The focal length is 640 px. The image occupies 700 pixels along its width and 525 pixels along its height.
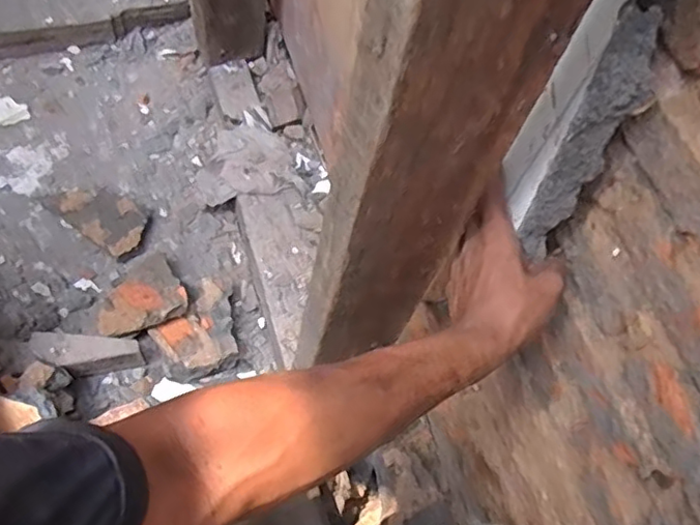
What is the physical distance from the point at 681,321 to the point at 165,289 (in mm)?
702

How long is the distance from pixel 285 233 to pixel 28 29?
25.34 inches

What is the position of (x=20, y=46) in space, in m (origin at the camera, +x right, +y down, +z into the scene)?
(-0.626, -0.405, 1.206)

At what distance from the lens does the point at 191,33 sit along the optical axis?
4.295 feet

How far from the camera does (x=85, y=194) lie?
1056 millimetres

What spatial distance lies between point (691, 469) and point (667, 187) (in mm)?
194

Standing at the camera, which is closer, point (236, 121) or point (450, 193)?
point (450, 193)

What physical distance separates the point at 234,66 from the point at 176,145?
0.604 feet

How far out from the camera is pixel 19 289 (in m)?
0.977

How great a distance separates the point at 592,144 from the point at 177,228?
774 mm

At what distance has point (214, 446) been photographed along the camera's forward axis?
1.164 feet

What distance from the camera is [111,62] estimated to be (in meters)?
1.250

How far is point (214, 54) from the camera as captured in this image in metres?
1.198

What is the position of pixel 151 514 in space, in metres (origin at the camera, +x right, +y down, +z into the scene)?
(-0.105, 0.133, 0.317)

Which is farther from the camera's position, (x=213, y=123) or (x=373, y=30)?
(x=213, y=123)

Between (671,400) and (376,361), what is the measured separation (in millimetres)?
215

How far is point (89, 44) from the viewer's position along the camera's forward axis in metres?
1.254

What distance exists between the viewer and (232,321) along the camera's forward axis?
96.1 cm

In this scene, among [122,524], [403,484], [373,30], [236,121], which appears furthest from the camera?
[236,121]

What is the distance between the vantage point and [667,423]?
47.6 cm

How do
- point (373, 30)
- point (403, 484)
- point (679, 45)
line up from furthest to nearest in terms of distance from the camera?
1. point (403, 484)
2. point (679, 45)
3. point (373, 30)

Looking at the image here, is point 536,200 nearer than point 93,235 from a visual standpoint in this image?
Yes

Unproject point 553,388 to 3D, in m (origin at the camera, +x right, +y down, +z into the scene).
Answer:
(0.188, 0.121, 0.612)
